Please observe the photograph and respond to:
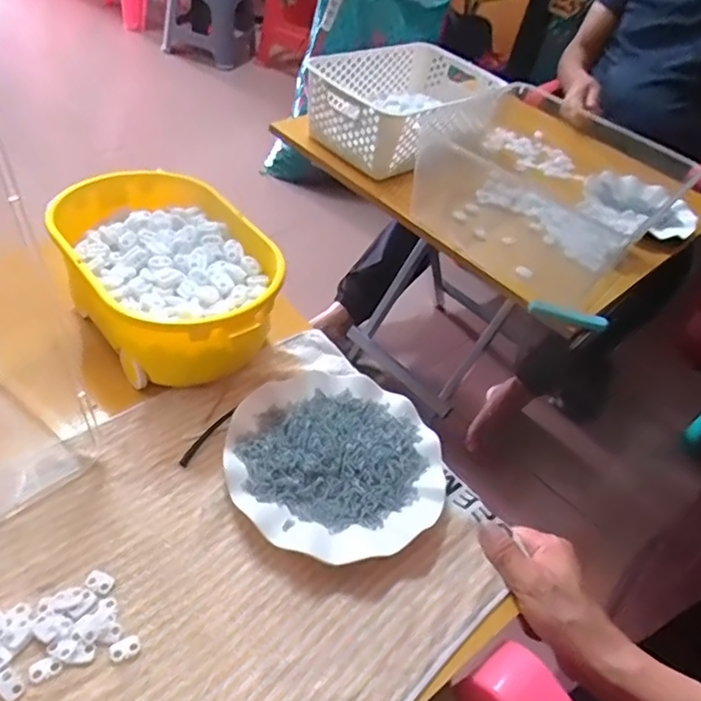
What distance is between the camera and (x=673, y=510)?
1.238m

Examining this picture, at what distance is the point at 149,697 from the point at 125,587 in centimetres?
7.4

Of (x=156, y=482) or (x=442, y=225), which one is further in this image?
(x=442, y=225)

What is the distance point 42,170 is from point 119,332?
1929mm

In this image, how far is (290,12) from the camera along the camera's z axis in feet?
7.571

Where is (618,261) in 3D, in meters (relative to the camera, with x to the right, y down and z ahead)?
(0.402, -0.134, 0.876)

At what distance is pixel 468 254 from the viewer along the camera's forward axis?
2.781 ft

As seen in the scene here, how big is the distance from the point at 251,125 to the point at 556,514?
1.606m

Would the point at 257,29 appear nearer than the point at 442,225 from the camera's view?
No

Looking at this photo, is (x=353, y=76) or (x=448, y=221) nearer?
(x=448, y=221)

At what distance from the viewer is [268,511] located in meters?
0.458

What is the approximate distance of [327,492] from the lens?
48.5 centimetres

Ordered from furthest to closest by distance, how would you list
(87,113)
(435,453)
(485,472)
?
(87,113) > (485,472) > (435,453)

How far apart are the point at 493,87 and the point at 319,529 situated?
848 mm

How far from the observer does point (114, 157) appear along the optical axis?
6.920ft

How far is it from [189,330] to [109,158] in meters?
1.920

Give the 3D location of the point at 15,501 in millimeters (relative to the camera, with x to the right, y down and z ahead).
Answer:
(-254, 114, 443)

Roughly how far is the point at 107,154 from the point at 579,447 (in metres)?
1.866

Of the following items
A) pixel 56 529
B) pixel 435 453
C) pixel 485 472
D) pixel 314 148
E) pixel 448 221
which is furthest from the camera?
pixel 485 472

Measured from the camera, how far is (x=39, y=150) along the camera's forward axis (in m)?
2.125

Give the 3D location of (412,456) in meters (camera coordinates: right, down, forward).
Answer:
(0.056, 0.096, 0.529)

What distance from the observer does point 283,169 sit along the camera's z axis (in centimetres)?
180.3

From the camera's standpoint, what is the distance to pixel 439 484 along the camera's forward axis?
0.509m
